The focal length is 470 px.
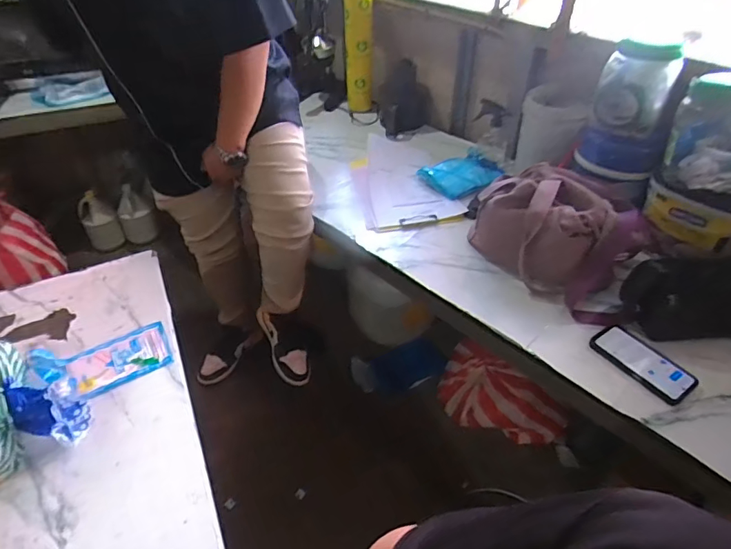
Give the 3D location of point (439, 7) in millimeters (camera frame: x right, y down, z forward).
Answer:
(234, -843, 1497)

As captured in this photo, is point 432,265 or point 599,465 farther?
point 599,465

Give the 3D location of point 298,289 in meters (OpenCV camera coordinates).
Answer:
(-0.196, 0.044, 1.397)

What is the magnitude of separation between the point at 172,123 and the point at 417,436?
3.846 feet

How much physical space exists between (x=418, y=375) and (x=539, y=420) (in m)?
0.392

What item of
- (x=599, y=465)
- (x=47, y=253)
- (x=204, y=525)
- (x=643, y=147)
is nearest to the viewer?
(x=204, y=525)

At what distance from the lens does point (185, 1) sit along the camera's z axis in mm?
937

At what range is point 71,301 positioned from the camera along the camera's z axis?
98.1 centimetres

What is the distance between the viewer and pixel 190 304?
2261mm

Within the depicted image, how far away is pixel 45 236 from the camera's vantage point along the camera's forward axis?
1.977 meters

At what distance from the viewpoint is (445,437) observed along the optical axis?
4.989 ft

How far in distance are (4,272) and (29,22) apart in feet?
3.197

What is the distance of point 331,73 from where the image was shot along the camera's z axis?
66.72 inches

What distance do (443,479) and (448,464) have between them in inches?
1.95

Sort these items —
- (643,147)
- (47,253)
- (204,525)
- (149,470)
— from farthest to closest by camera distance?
(47,253)
(643,147)
(149,470)
(204,525)

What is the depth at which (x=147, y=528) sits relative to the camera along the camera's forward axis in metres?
0.646

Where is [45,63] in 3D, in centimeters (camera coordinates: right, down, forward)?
(-128.7, -84.8, 191.0)

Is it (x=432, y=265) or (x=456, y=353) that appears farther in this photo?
(x=456, y=353)

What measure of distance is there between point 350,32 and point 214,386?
133.6 cm

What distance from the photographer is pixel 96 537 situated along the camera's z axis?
63.7 centimetres

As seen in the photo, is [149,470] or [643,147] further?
[643,147]

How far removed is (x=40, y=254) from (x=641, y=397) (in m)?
2.133

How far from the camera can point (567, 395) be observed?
2.954 feet
